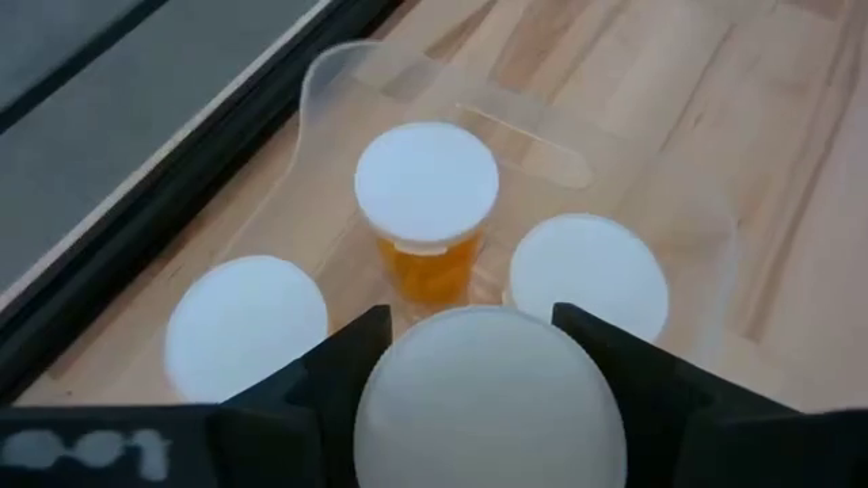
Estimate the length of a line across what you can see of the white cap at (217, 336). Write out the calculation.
Real span ≈ 4.4 cm
Opposite edges: (165, 369), (310, 278)
Apparent span = √((310 - 165)² + (369 - 278)²) = 171 px
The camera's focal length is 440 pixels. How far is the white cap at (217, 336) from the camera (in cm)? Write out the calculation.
Depth = focal length · real span / apparent span = 440 · 4.4 / 171 = 11.3 cm
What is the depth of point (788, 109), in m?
0.245
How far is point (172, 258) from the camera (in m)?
0.204
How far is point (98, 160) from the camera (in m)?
1.202
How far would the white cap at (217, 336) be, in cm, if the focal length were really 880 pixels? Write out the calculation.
Depth = focal length · real span / apparent span = 880 · 4.4 / 171 = 22.6 cm
